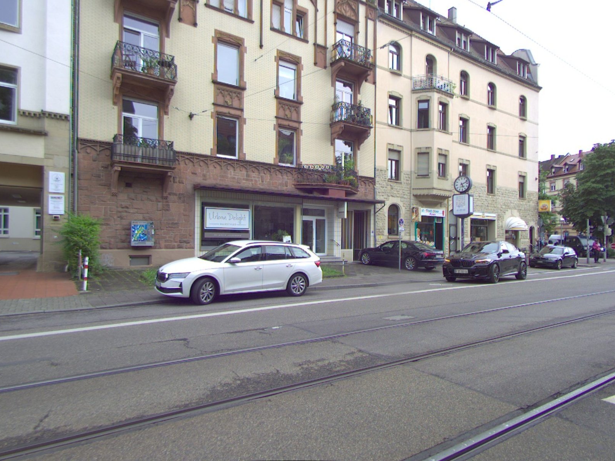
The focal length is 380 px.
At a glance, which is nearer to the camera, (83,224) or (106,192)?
(83,224)

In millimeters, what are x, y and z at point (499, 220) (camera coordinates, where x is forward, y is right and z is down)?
(32769, 16343, -839)

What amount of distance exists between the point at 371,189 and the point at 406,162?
3.83 m

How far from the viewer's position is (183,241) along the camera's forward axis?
17.1 metres

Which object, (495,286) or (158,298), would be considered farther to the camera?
(495,286)

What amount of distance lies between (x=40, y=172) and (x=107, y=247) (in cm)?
360

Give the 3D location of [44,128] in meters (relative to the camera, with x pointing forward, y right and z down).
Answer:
(13.89, -9.85, -3.69)

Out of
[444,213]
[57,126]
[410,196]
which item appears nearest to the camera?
[57,126]

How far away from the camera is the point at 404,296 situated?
389 inches

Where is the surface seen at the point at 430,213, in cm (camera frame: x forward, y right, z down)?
(2721, 874, -118)

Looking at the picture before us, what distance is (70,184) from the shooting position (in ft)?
47.8

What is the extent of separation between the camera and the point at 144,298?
9.19 metres

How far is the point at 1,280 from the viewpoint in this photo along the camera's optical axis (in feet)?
34.7

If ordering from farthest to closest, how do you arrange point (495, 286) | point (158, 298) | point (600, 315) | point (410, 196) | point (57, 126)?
point (410, 196), point (57, 126), point (495, 286), point (158, 298), point (600, 315)

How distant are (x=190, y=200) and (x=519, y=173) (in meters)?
30.7

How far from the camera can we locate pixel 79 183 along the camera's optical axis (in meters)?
14.7

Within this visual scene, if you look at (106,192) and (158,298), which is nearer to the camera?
(158,298)

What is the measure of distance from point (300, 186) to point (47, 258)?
40.0ft

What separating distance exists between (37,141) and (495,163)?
3197 cm

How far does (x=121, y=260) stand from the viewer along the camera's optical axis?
51.1 feet

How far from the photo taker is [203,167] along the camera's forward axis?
1770cm

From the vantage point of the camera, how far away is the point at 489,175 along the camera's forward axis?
3225cm

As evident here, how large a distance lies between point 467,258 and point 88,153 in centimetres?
1566
